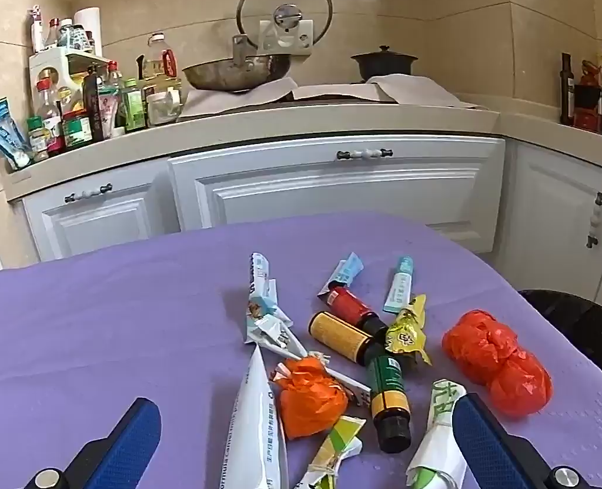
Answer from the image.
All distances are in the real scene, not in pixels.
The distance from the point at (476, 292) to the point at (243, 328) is 23.6 cm.
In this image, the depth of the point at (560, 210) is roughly 66.1 cm.
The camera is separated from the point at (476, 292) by 33.8 cm.
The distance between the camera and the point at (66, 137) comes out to 68.4 cm.
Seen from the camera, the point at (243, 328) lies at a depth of 31.5 cm.
